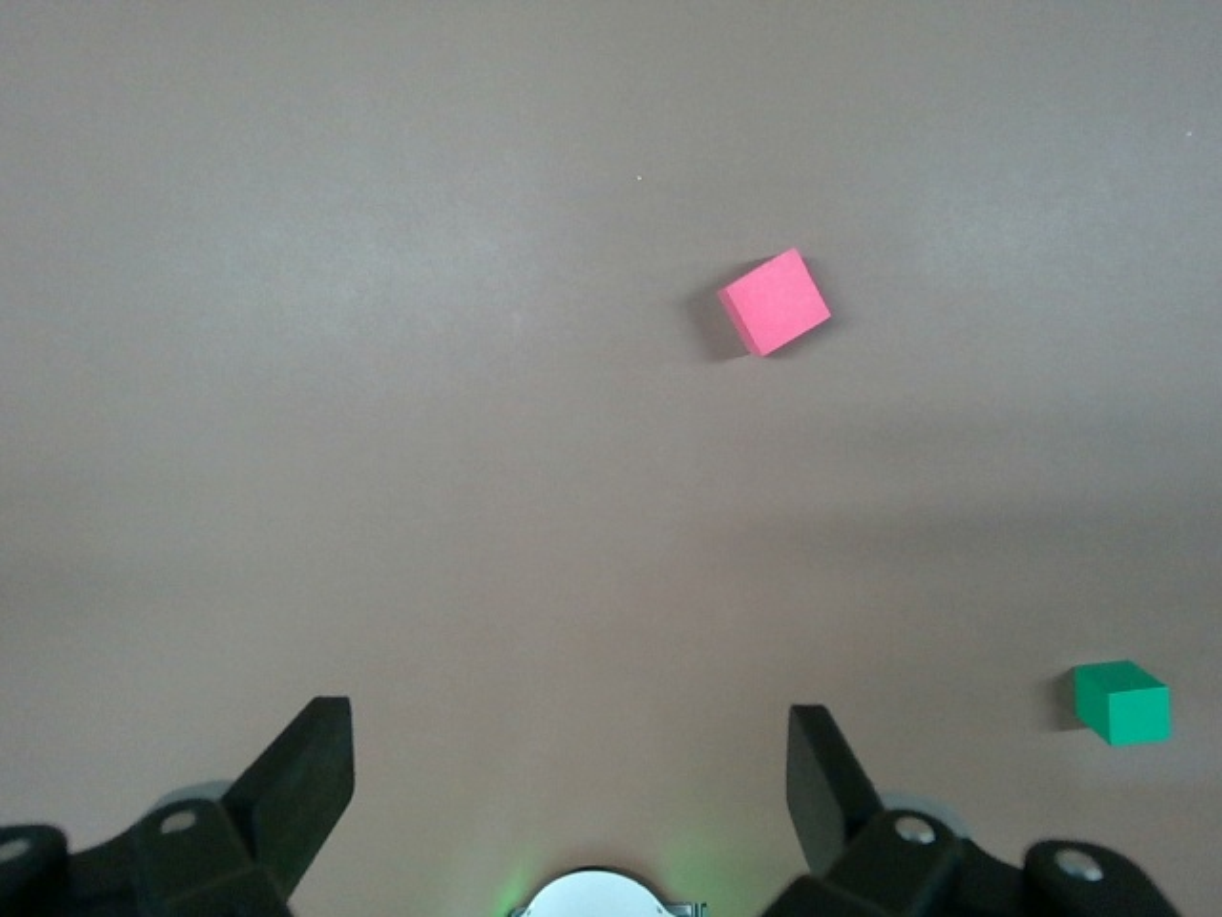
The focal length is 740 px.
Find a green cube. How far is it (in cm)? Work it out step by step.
Pixel: (1123, 702)
Opposite edges: (1118, 661), (1118, 746)
Span in pixels = 746 - 661 = 85 px
Actual span ≈ 7.3 cm
Depth = focal length · actual span / span in pixels = 740 · 7.3 / 85 = 63.6 cm
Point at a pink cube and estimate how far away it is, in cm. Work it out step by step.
Pixel: (776, 300)
Opposite edges: (734, 327), (814, 281)
Span in pixels = √((814 - 734)² + (327 - 281)²) = 92 px
Actual span ≈ 6.7 cm
Depth = focal length · actual span / span in pixels = 740 · 6.7 / 92 = 53.9 cm
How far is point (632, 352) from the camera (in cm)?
62.3
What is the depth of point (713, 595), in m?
0.659
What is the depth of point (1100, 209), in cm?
59.1
